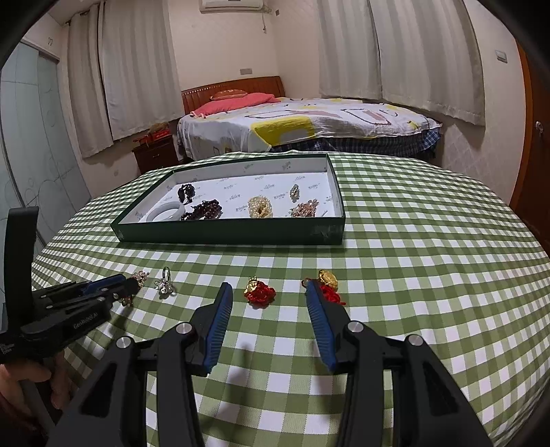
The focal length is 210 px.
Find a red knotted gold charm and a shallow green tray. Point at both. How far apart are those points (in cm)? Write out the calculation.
Red knotted gold charm: pixel (260, 292), depth ≈ 16.6 cm
Shallow green tray: pixel (233, 235), depth ≈ 22.8 cm
Gap across the image ≈ 5.6 cm
Depth gap = 22.8 - 16.6 = 6.2 cm
Total distance = √(gap across the image² + depth gap²) = √(5.6² + 6.2²) = 8.4 cm
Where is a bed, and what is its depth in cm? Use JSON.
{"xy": [309, 120], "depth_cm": 61.7}
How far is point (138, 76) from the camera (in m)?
1.484
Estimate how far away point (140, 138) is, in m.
1.737
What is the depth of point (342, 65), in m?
1.376
